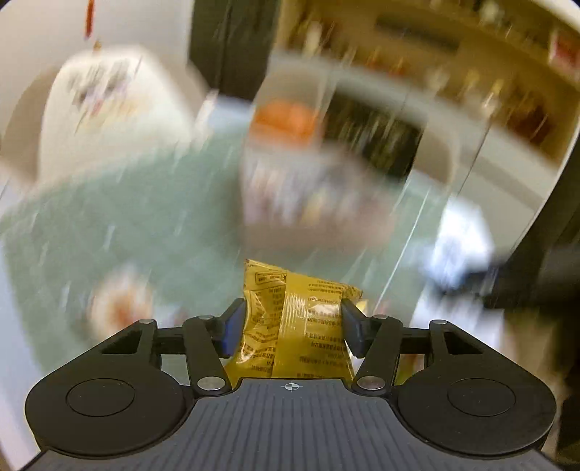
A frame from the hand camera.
Question: The spot at (421, 272) from the spot at (119, 297), distance (millimeters)? Answer in a sentence.
Answer: In the real scene, the spot at (421, 272) and the spot at (119, 297) are separated by 385 mm, point to point.

Question: Tell me which of the spot at (182, 240) and the pinkish box is more distant from the lens. Answer in a sentence.
Answer: Comparing how far the spot at (182, 240) and the pinkish box are from the camera, the farther is the pinkish box.

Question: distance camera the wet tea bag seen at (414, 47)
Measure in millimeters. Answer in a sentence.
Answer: I can't tell, because I don't see any wet tea bag.

Question: Depth estimate for the spot at (482, 68), please. Measure in millimeters. Answer in a sentence.
Answer: The range from the camera to the spot at (482, 68) is 912 mm.

Question: Locate the yellow snack packet with one point.
Answer: (295, 326)

